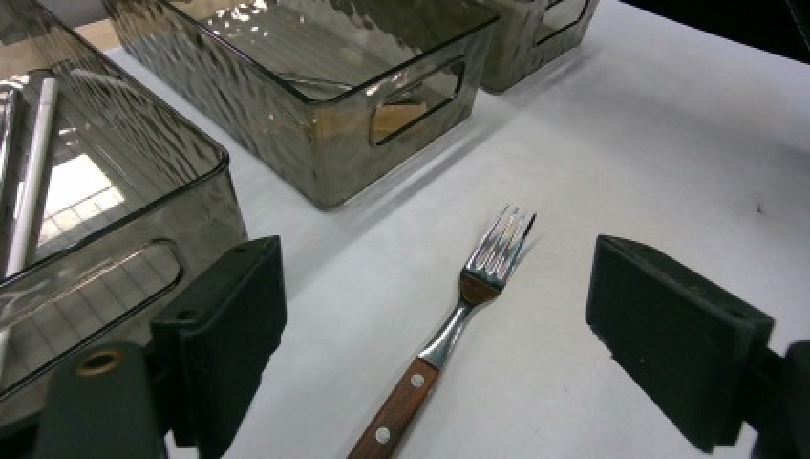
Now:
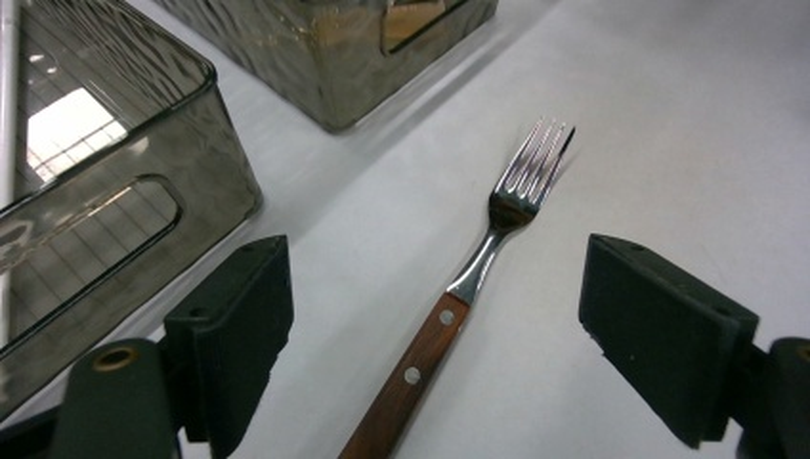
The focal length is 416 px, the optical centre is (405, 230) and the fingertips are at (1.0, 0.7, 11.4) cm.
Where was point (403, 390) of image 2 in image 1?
[373, 449]
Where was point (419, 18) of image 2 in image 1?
[404, 116]
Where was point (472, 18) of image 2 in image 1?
[451, 117]
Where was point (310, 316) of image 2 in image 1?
[290, 376]
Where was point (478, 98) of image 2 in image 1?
[454, 185]
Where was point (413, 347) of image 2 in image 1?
[385, 407]
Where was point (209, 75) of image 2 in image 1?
[223, 159]
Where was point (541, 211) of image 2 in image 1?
[507, 286]
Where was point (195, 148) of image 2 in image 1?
[199, 219]
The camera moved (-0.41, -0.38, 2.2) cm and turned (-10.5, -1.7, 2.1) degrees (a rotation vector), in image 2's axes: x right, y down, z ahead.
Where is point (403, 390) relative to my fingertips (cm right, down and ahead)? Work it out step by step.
Same point in image 1: (373, 449)
Lens distortion: small
Without the rotation = (373, 449) rotated by (10.5, 1.7, -2.1) degrees = (393, 360)
Shift in y = 360 - 390 = -30 px
Pixels from centre = 360 - 230 = 130 px
Depth = (focal length * move down - pixels from centre * move ahead) / shift = (416 * (-0.38) - 130 * 2.2) / (-30) = (-158.08 - 286) / (-30) = -444.08 / (-30) = 14.8 cm
Right of the camera = (x - centre x) * depth / focal length = (403 - 405) * 14.8 / 416 = -0.1 cm
Down from the camera = (y - centre y) * depth / focal length = (390 - 230) * 14.8 / 416 = 5.7 cm
From the fingertips = (right, down, depth) - fingertips = (-0.1, 5.7, 14.8) - (1.0, 0.7, 11.4) = (-1.1, 5.0, 3.4) cm
Would the fingertips close on that exact spot? no
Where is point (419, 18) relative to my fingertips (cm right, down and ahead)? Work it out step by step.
Same point in image 1: (404, 116)
Lens distortion: small, but the parallax is too slight for a reliable depth
Depth ≈ 21.4 cm
Right of the camera = (x - centre x) * depth / focal length = (419 - 405) * 21.4 / 416 = 0.7 cm
Down from the camera = (y - centre y) * depth / focal length = (18 - 230) * 21.4 / 416 = -10.9 cm
From the fingertips = (right, down, depth) - fingertips = (0.7, -10.9, 21.4) - (1.0, 0.7, 11.4) = (-0.3, -11.6, 10.0) cm
Would the fingertips close on that exact spot? no
